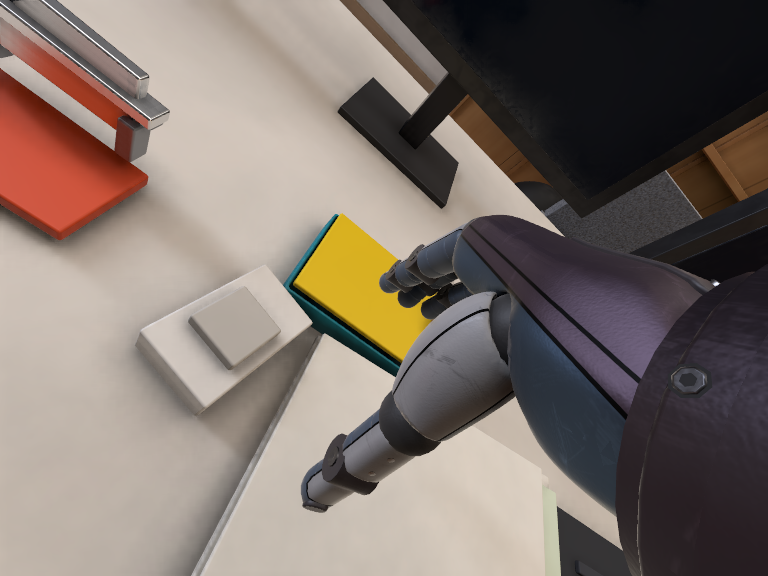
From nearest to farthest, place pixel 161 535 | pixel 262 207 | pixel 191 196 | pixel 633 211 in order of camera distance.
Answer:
1. pixel 161 535
2. pixel 191 196
3. pixel 262 207
4. pixel 633 211

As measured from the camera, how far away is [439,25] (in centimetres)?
46.2

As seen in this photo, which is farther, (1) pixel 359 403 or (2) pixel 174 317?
(1) pixel 359 403

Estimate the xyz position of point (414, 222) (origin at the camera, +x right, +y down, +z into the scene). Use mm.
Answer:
(45, -97, 515)

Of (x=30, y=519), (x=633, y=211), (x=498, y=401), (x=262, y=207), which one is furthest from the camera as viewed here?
(x=633, y=211)

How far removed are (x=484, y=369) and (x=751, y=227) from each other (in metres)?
0.597

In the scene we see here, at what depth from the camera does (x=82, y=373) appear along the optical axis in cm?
21.6

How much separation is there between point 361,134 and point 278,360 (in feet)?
1.249

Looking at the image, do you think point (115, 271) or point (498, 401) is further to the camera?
point (115, 271)

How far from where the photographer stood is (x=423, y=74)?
2.692 metres

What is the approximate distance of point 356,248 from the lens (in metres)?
0.361

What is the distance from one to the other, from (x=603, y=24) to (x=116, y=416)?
0.616 meters

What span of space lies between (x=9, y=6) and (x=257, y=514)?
33.6 cm

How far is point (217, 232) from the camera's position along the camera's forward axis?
31.4 centimetres

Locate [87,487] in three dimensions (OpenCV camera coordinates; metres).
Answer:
(-0.167, 0.112, 0.196)

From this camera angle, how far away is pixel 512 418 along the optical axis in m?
0.453

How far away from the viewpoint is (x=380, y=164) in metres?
0.529

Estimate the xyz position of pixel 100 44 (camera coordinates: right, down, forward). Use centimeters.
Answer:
(-17.2, -14.8, 21.2)

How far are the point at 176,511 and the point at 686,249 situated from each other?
651 mm

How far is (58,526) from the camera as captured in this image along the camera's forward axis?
7.23 inches

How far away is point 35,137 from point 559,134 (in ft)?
1.896

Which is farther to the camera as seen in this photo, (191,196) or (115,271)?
(191,196)

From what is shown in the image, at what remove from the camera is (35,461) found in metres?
0.189
